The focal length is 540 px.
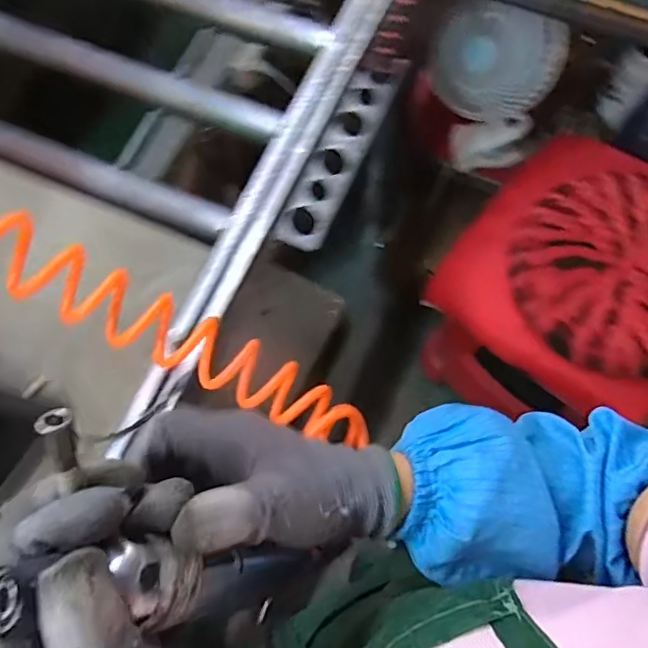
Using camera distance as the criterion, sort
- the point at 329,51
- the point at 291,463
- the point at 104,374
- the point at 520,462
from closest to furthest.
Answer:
the point at 291,463
the point at 520,462
the point at 104,374
the point at 329,51

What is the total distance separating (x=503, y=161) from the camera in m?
1.010

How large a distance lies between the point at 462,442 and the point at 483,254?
1.844ft

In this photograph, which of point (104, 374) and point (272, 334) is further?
point (272, 334)

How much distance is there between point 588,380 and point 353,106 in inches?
18.34

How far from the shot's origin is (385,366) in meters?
1.275

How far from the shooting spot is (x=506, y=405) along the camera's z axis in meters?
1.012

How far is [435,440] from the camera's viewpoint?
31.2cm

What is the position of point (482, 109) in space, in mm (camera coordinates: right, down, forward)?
(261, -353, 887)

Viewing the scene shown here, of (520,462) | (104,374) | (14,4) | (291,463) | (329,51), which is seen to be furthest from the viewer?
(14,4)

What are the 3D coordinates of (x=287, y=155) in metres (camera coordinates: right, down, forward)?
(-0.043, -0.199, 0.637)

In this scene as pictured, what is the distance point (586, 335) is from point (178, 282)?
0.515 metres

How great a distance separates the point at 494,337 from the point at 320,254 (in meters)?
0.731

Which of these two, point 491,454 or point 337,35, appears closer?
point 491,454

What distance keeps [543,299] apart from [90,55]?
26.76 inches

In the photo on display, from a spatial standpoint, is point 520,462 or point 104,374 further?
point 104,374

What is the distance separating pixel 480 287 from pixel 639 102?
20.41 inches

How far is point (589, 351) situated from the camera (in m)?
0.689

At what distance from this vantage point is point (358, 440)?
48.5 centimetres

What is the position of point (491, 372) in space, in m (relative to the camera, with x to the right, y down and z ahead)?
(0.322, 0.094, 1.038)

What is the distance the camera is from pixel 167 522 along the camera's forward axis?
8.65 inches

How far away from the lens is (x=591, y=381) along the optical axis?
0.700 metres

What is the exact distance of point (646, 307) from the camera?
69.8cm
